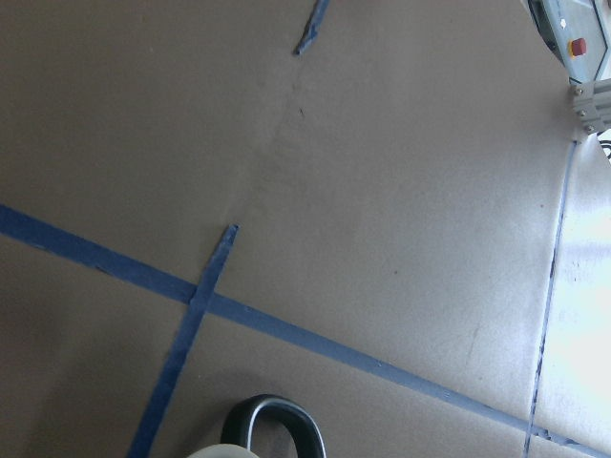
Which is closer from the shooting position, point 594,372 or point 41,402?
point 41,402

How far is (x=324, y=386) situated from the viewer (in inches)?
10.33

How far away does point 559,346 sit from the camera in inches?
19.53

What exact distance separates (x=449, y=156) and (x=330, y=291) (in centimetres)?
16.6

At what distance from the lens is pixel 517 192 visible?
43.7 centimetres

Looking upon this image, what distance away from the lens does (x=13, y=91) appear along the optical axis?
0.541 ft

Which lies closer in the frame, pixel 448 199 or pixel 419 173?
pixel 419 173

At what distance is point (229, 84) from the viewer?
226mm

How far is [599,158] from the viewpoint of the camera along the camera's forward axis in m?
0.601

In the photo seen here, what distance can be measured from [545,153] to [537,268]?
5.04 inches

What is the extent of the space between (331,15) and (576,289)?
17.80 inches

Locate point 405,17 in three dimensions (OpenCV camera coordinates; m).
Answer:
(0.073, -0.157, 0.325)

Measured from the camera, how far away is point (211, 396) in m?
0.214

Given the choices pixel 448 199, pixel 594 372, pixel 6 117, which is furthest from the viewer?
pixel 594 372

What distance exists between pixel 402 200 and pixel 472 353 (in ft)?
0.505

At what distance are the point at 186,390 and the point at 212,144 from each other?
118mm

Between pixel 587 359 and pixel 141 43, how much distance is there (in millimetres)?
608

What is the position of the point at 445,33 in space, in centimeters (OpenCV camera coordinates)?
(11.3, -16.0, 35.9)

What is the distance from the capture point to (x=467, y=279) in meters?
0.370

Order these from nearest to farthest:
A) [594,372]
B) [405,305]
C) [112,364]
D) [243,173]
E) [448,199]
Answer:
[112,364]
[243,173]
[405,305]
[448,199]
[594,372]

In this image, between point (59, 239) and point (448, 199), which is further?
point (448, 199)

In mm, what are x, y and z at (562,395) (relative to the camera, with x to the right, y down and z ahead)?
(291, 186, 499)

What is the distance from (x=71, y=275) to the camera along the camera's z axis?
0.176m
